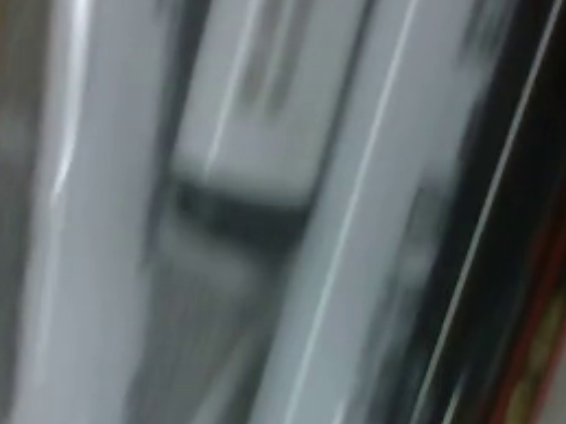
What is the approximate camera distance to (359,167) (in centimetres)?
14.1

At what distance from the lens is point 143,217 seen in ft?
0.471

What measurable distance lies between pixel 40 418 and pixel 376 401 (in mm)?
38

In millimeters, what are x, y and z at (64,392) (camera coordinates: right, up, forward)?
(-24, -20, 146)

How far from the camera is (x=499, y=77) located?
0.475 feet

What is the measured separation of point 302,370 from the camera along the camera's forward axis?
14.7cm

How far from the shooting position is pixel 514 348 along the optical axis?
0.489 feet

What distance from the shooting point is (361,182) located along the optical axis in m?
0.142

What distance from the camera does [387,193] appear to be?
0.469 ft

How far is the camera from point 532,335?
0.149 meters

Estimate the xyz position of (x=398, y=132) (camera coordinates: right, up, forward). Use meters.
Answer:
(0.012, 0.008, 0.141)

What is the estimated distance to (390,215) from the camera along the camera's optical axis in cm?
14.4

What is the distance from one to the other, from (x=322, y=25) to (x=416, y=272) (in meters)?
0.030

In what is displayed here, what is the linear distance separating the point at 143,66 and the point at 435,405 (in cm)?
5.1

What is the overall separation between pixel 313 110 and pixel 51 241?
31mm

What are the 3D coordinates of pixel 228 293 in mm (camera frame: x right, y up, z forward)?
(-7, -10, 160)
